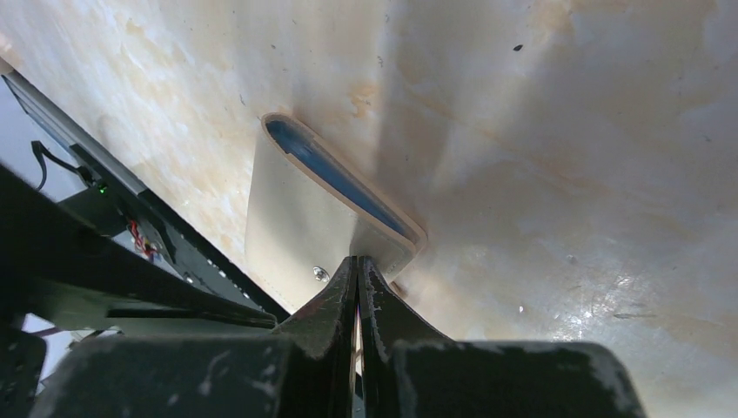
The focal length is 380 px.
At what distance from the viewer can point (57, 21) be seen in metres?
0.266

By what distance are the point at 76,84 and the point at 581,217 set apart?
1.329 ft

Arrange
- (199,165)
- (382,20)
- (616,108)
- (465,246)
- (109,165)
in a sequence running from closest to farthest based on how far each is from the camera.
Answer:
(616,108), (382,20), (465,246), (199,165), (109,165)

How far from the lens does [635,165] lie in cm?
8.0

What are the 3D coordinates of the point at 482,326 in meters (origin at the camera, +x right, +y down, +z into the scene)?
(0.043, 0.044, 0.144)

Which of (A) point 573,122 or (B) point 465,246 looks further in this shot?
(B) point 465,246

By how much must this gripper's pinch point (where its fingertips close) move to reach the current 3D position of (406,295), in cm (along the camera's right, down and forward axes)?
(2.0, 1.7, 1.7)

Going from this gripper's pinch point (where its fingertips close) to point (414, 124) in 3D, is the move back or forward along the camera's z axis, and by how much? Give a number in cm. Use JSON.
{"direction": "back", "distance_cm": 3.7}

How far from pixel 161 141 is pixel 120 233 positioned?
9.94 inches

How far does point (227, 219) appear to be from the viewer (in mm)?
263

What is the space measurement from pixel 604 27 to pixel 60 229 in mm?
132

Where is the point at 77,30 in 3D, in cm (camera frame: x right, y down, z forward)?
(-19.7, -12.2, 25.1)

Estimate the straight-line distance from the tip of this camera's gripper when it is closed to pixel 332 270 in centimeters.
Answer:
1.8

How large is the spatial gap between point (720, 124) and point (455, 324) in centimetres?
11.1

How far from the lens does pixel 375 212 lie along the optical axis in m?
0.137

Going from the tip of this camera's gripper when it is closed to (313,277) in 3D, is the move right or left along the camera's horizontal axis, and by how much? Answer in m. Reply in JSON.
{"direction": "left", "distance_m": 0.022}

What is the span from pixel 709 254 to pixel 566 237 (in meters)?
0.029

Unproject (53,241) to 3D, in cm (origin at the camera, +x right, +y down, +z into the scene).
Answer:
(-7.9, 0.7, 9.2)

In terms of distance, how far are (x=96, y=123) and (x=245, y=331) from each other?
12.94 inches

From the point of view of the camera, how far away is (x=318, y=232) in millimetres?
151

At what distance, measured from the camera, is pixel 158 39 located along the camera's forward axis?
0.185 metres

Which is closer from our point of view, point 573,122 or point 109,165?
point 573,122

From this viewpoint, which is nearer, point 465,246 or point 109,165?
point 465,246

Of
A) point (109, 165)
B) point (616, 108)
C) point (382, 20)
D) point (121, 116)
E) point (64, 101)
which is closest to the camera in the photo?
point (616, 108)

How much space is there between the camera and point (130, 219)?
43.6 cm

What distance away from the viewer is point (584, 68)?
0.249ft

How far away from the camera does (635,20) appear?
67 millimetres
